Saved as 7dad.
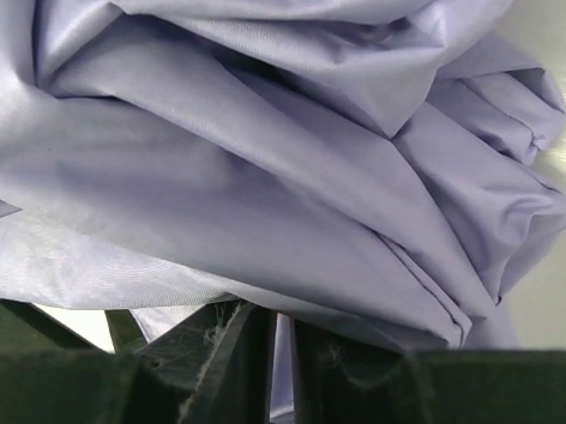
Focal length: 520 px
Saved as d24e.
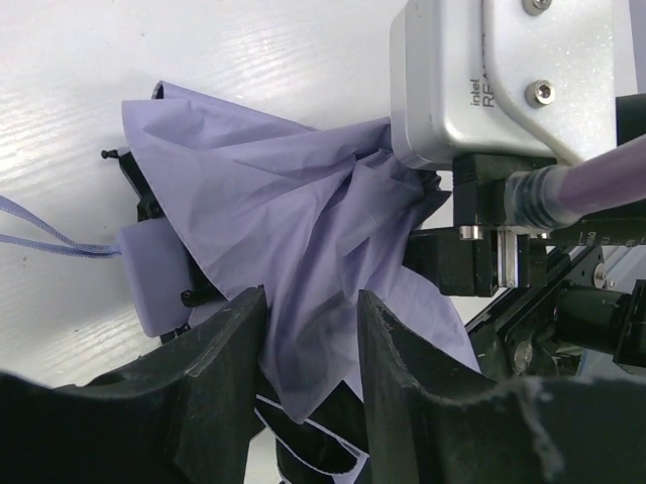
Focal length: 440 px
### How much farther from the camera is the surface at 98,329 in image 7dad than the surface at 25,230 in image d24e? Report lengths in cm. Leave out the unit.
6.1

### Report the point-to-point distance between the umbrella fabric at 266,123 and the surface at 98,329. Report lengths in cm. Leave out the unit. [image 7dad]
20.7

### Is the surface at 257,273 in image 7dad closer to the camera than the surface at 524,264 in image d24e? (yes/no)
Yes

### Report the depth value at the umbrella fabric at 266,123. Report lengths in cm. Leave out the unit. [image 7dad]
8.7

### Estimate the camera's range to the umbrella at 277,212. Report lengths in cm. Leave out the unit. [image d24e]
16.8

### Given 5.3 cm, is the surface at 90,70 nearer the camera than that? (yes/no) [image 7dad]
No

